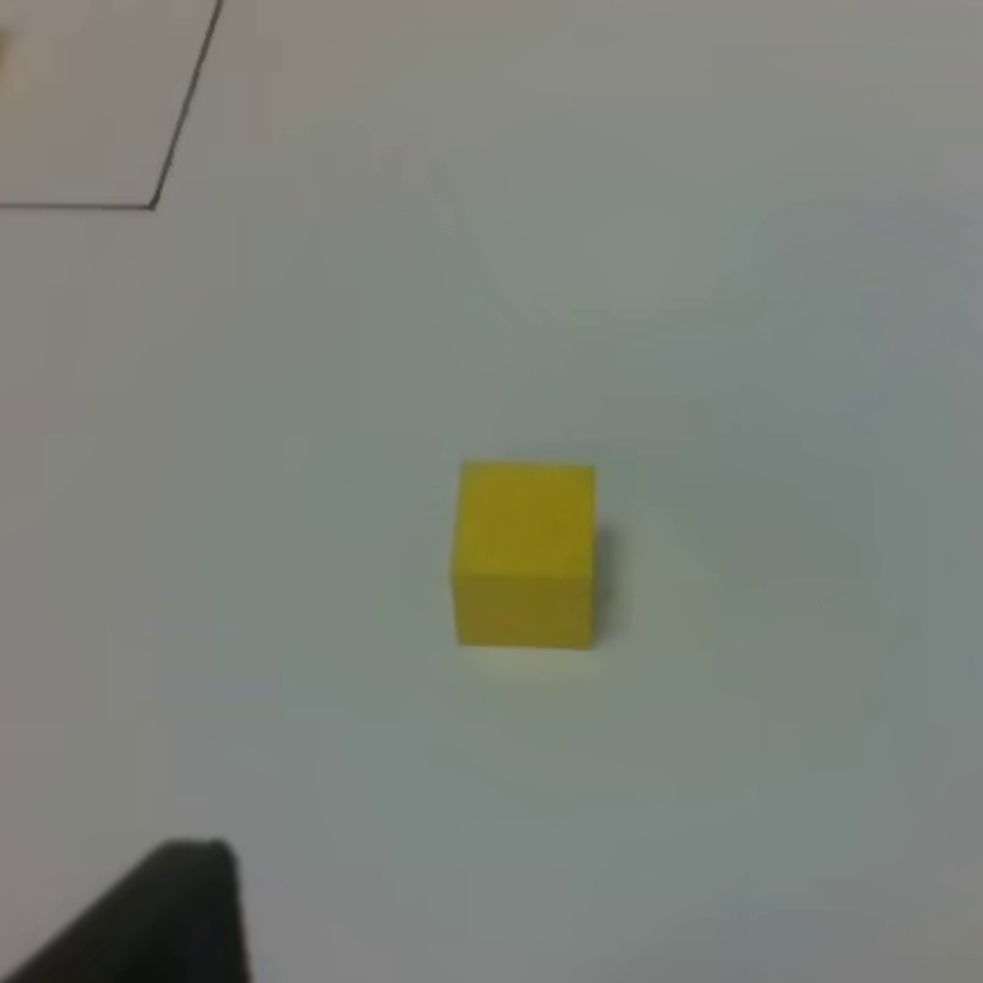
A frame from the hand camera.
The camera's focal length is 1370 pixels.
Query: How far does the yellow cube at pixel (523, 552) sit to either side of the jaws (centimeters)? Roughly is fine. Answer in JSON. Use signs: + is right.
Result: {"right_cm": -1}
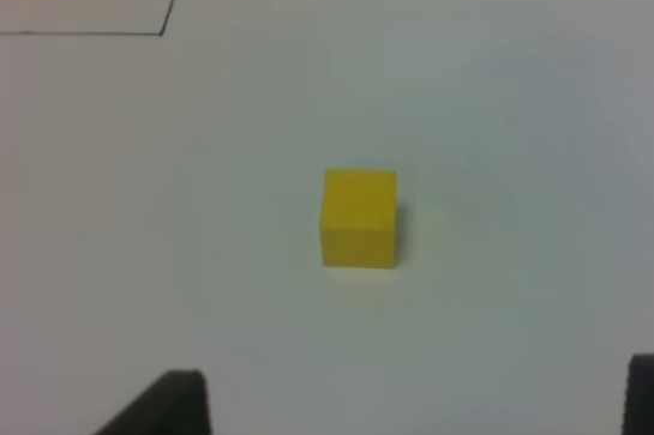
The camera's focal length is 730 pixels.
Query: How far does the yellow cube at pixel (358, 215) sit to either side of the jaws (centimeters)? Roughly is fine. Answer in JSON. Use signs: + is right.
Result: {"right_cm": -1}
